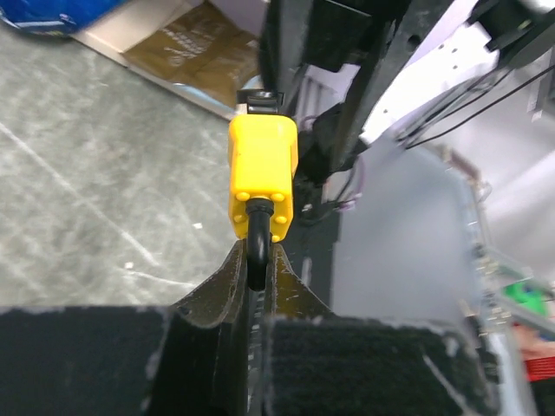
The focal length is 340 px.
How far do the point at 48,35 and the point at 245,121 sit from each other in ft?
1.808

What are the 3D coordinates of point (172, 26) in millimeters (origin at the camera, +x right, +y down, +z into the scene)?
(-185, -326, 597)

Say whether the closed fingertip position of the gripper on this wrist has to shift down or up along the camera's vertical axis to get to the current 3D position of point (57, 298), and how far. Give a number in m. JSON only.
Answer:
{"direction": "down", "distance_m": 0.076}

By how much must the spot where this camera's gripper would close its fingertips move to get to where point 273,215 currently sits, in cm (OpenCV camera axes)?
(0.5, -1.6, -1.7)

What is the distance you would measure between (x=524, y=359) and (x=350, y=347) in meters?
0.980

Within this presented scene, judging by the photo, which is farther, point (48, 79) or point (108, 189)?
point (48, 79)

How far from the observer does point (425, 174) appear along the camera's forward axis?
2.762 ft

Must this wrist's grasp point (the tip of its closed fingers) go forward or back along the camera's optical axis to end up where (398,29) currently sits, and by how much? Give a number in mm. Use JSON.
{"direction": "forward", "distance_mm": 25}

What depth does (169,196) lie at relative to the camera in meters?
0.475

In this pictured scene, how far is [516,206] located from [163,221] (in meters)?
1.182

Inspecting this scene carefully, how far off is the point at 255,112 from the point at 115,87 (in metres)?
0.476

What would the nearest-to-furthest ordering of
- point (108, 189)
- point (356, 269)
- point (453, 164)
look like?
point (108, 189) < point (356, 269) < point (453, 164)

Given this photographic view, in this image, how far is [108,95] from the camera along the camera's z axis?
507mm

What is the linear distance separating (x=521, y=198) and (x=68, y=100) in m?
1.277

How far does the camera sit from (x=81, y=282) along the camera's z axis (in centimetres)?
37.3

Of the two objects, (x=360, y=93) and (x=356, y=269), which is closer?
(x=360, y=93)

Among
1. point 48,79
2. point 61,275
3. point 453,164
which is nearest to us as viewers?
point 61,275

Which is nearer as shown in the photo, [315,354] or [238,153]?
[315,354]

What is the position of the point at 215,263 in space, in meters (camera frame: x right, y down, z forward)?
(-0.083, 0.072, 0.461)

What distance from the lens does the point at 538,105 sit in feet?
1.830

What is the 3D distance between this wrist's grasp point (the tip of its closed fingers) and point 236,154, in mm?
45

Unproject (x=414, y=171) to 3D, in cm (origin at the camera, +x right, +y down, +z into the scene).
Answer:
(33.5, -9.5, 82.3)

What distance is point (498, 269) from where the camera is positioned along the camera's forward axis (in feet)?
2.582

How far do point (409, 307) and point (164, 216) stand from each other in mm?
440

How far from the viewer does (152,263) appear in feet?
1.378

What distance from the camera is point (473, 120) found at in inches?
35.91

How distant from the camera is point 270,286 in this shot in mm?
95
